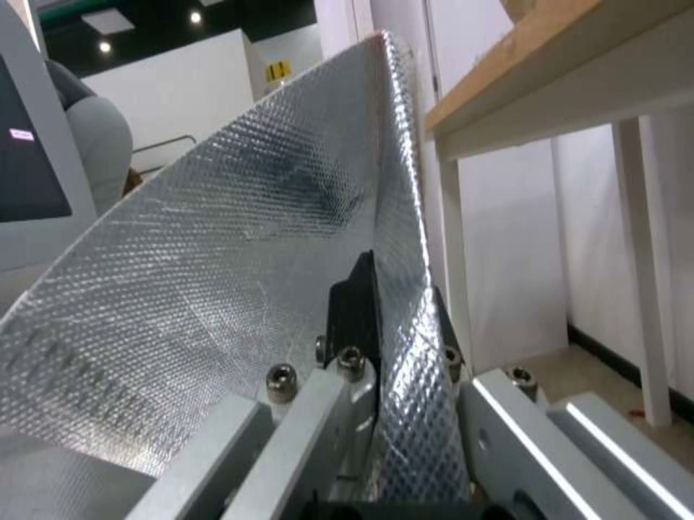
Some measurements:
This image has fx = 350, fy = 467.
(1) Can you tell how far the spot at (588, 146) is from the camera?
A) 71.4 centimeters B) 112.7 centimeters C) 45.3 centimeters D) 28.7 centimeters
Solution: B)
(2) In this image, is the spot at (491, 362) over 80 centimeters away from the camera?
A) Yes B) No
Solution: A)
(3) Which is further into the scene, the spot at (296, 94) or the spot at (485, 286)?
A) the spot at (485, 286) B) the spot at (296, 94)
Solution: A)
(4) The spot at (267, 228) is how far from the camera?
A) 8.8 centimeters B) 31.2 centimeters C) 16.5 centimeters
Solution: C)
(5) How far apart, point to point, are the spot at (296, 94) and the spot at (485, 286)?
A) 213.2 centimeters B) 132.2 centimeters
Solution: B)
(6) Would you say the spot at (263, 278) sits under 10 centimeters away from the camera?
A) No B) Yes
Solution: A)
